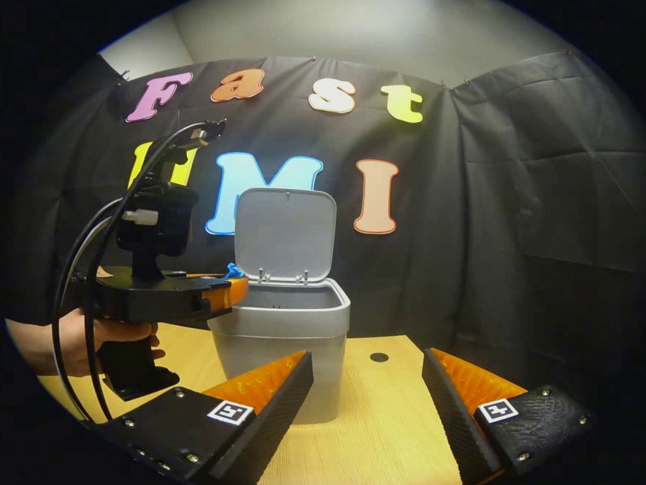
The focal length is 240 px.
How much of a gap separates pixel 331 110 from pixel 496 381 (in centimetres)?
96.1

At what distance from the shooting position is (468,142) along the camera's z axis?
77.4 centimetres

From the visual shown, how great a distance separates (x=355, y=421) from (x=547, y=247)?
0.756 m

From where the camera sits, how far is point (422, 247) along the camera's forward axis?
0.804 metres

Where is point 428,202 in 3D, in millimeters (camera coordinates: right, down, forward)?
(394, -177, 810)

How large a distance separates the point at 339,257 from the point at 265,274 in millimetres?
348

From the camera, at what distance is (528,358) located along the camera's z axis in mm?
455

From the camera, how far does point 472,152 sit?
2.493 ft

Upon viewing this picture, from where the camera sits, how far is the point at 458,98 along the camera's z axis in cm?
80.9

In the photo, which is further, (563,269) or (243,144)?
(243,144)

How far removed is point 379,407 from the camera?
34.5cm

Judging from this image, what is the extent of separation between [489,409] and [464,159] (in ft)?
3.410

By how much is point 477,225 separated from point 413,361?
0.604 m

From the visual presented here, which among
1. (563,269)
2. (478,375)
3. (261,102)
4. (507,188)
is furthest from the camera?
(261,102)

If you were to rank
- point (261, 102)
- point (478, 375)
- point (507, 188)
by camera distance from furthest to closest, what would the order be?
point (261, 102)
point (507, 188)
point (478, 375)

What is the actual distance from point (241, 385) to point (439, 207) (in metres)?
0.895

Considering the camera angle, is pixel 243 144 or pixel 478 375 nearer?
pixel 478 375

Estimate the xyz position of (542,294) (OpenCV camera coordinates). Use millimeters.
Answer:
(674, 181, 468)

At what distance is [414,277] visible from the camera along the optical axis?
80.2 centimetres

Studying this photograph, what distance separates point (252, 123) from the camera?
721 millimetres

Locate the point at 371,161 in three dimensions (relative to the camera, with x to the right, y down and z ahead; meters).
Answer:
(0.165, -0.333, 0.787)

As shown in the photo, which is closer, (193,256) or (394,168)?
(193,256)

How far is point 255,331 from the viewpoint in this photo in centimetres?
25.6
